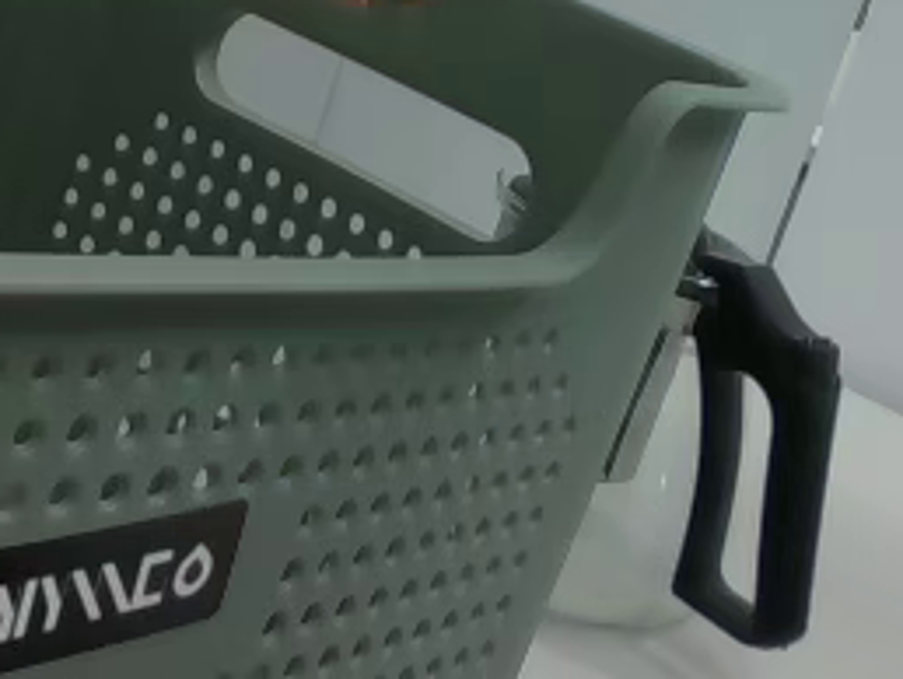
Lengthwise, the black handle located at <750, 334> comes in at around 11 cm.
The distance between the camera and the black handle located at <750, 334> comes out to 62 cm.
